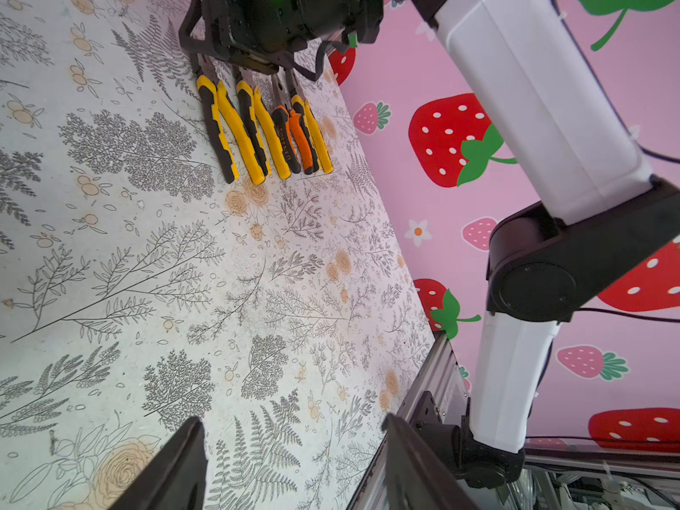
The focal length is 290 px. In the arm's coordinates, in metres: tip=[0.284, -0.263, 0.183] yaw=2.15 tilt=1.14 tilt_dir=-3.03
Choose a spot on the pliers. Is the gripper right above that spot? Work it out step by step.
Pliers: at (212, 89)
Where the gripper would land: (143, 424)
Offset right in the picture ≈ -0.009 m, ignoring height (the point only appears right of the landing spot because of the viewpoint)
Offset up in the picture ≈ 0.311 m
Picture right, in the arm's axes = (cos(yaw), sin(yaw)) = (cos(2.15), sin(2.15)) = (-0.547, 0.837)
Picture up, in the arm's axes = (-sin(yaw), cos(yaw)) = (-0.837, -0.547)
Move = offset right × picture right + offset up × picture up = -0.009 × (-0.547, 0.837) + 0.311 × (-0.837, -0.547) = (-0.255, -0.178) m
Goal = tip + move = (0.284, -0.263) + (-0.255, -0.178) = (0.029, -0.441) m
Distance to move = √((-0.255)² + (-0.178)²) = 0.311 m
Lined up (within 0.02 m)? 0.311 ≥ 0.02, so no
